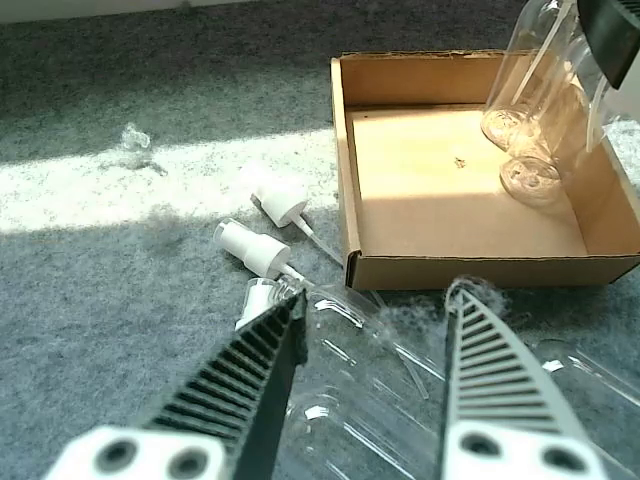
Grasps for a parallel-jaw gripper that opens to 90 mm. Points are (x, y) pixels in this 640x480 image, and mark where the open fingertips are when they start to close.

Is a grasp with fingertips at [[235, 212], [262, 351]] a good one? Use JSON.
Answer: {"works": true}

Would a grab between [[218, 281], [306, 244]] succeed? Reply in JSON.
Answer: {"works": true}

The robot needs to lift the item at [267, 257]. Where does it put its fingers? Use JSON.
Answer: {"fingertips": [[234, 211], [279, 337]]}

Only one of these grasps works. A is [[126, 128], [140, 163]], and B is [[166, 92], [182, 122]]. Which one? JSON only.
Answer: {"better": "A", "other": "misses"}

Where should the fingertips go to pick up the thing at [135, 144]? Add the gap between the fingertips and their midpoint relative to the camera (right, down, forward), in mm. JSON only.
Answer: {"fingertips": [[121, 162], [151, 129]], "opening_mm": 33, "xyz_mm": [-124, -63, 307]}

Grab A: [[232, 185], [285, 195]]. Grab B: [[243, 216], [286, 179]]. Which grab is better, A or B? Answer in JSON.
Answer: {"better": "B", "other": "finger_hits_object"}

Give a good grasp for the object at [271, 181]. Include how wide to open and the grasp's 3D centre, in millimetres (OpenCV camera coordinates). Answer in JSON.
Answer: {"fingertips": [[246, 214], [299, 184]], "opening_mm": 39, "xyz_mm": [-29, -25, 281]}

